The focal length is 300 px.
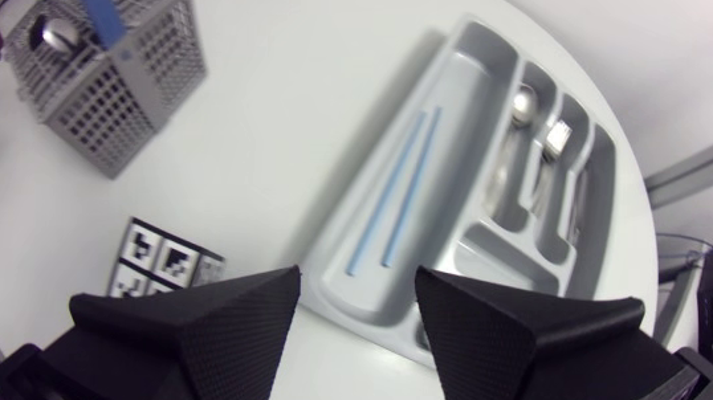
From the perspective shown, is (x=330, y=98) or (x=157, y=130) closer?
(x=157, y=130)

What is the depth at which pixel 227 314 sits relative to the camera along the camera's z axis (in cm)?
6.1

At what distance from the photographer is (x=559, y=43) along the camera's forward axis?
471 millimetres

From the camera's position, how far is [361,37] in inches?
12.47

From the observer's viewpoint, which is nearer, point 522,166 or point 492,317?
point 492,317

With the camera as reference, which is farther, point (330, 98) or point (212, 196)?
point (330, 98)

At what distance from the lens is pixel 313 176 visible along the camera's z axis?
255 mm

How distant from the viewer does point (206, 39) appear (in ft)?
0.905

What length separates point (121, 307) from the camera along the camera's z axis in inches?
1.86

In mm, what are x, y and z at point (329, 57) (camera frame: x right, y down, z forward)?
(-30, -153, 298)

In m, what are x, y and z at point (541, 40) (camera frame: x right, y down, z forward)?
(0.341, -0.295, 0.423)

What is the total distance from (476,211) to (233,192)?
19.7cm

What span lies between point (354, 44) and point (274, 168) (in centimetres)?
17.6

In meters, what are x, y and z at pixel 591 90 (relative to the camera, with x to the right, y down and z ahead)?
(0.453, -0.210, 0.422)

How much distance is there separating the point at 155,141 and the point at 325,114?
16.6 centimetres

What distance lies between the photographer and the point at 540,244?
0.919 feet

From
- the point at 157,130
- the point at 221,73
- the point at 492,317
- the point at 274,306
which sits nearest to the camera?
the point at 492,317

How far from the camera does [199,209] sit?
0.226 meters

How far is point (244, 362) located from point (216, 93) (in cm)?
26.2

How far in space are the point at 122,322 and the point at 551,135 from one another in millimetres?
410

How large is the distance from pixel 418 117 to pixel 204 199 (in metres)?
0.217

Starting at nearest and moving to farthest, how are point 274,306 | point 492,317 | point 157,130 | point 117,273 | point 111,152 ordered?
point 492,317, point 274,306, point 117,273, point 111,152, point 157,130

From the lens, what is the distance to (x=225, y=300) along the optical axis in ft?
0.212
